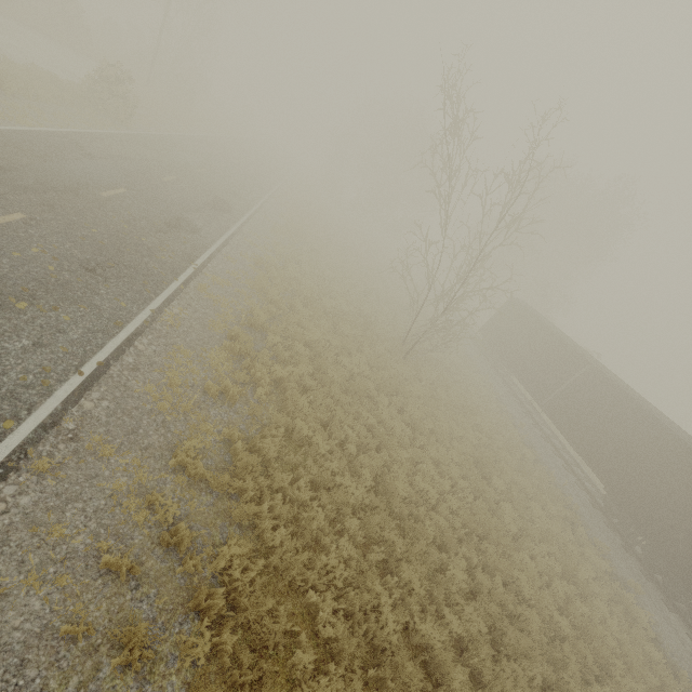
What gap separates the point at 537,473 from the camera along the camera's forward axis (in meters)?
15.8

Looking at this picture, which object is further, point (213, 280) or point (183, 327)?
point (213, 280)

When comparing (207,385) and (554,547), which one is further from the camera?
(554,547)

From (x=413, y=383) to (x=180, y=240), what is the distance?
11.3 metres

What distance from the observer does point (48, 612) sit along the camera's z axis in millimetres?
4102

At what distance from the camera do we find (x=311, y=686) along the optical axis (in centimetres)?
500

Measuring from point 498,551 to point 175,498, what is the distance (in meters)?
8.58

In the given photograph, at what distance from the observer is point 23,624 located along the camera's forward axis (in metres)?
3.93

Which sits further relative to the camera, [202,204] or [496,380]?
[496,380]

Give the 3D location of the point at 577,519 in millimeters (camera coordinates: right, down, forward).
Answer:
(10097, 7555, 15062)

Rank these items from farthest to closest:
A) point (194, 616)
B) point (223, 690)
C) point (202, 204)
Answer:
point (202, 204), point (194, 616), point (223, 690)

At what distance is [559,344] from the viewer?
2131 centimetres

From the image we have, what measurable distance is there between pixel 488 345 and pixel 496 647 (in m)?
22.7

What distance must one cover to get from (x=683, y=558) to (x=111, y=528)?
60.1ft

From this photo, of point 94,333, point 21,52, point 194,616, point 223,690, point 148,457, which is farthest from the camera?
point 21,52

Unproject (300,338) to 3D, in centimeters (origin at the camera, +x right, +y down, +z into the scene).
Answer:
(-158, -24, 1188)

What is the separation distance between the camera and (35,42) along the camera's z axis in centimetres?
2295

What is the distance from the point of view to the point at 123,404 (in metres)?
6.68

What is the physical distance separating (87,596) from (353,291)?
17.7 meters

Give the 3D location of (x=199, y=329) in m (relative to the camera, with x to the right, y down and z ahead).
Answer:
(-4.15, -0.47, 9.80)

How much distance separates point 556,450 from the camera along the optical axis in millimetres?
19453

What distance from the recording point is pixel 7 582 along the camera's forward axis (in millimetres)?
4090
